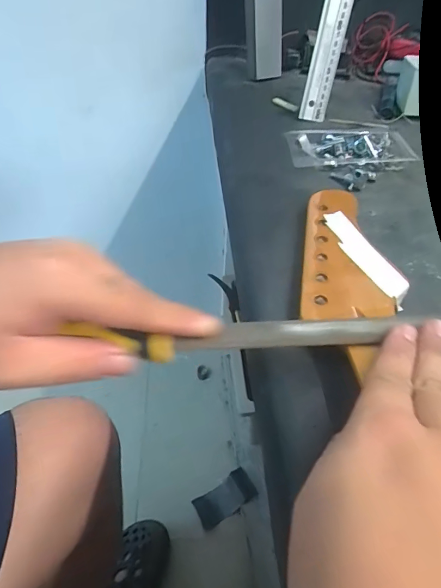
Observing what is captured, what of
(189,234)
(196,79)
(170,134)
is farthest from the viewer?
(189,234)

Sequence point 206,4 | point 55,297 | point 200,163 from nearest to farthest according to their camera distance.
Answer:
point 55,297
point 206,4
point 200,163

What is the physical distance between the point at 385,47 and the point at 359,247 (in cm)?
53.9

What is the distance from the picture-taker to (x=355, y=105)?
1.934 ft

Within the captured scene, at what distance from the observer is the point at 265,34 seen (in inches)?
24.60

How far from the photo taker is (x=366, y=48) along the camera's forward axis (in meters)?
0.707

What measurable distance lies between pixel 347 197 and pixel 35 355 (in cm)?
30.5

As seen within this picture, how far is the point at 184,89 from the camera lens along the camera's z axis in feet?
2.556

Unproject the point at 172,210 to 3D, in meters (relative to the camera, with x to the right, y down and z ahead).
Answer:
(-0.126, -0.218, 1.046)

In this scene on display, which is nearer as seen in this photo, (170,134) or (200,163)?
(170,134)

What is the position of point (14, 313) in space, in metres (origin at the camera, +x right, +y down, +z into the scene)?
(-0.095, 0.009, 0.186)

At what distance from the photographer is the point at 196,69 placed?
2.486 ft

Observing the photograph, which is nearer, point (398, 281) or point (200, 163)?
point (398, 281)

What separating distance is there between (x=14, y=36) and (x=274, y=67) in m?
0.891

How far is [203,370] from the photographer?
3.752ft

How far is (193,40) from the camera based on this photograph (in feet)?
2.344

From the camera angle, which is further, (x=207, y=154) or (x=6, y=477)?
(x=207, y=154)

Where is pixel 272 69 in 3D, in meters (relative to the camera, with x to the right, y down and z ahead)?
(0.084, -0.364, 0.649)

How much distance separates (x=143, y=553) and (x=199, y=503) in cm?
16.2

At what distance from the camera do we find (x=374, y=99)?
0.603 m

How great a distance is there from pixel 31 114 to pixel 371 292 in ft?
4.715

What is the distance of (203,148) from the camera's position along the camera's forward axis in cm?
92.6

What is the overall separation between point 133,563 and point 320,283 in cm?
74.5
